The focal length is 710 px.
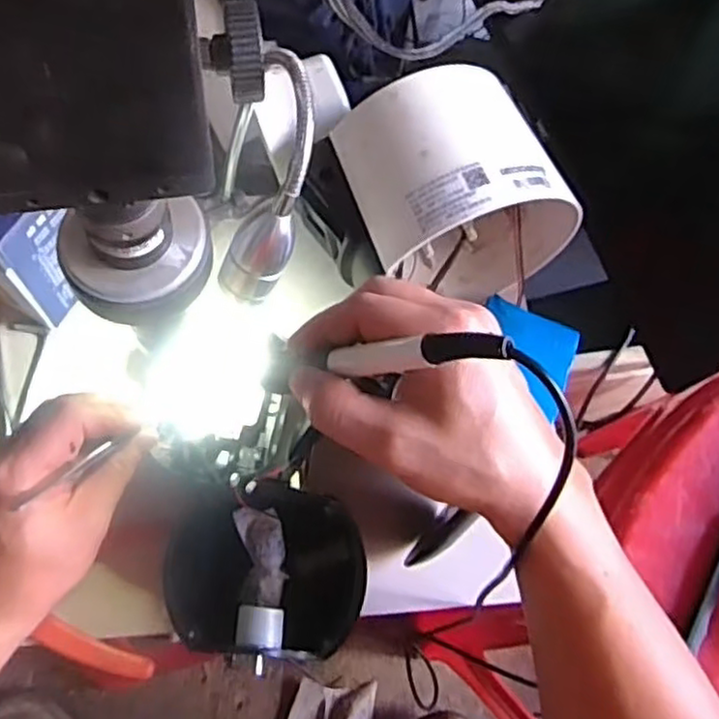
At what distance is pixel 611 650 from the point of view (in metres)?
0.31

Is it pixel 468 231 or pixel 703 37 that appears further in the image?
pixel 703 37

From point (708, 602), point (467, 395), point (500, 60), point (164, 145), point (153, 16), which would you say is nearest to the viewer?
point (153, 16)

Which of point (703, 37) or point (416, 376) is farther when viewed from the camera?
point (703, 37)

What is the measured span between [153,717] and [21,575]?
559mm

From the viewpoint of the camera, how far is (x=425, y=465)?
0.962ft

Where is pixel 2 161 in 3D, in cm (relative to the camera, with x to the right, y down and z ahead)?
(-8.9, -5.0, 16.7)

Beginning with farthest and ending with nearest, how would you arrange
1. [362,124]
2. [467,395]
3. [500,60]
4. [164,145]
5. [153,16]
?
[500,60]
[362,124]
[467,395]
[164,145]
[153,16]

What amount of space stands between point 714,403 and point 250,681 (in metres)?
0.59

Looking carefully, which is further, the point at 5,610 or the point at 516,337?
the point at 516,337

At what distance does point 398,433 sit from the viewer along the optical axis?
29.2 cm

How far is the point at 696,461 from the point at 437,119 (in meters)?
0.31

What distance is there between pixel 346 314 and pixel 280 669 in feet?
2.12

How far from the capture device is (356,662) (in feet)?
2.81

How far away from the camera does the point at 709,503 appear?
20.18 inches

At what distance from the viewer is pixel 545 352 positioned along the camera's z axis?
487 mm

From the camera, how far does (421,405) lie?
298mm

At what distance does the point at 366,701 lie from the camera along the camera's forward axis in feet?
2.70

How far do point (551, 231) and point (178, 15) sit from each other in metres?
0.37

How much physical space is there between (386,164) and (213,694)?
0.67 metres

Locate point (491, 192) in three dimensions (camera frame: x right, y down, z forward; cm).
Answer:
(6.9, -9.0, 38.4)

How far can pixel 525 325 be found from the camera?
1.624ft

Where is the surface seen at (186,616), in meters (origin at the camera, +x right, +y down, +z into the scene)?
(-0.093, 0.136, 0.376)
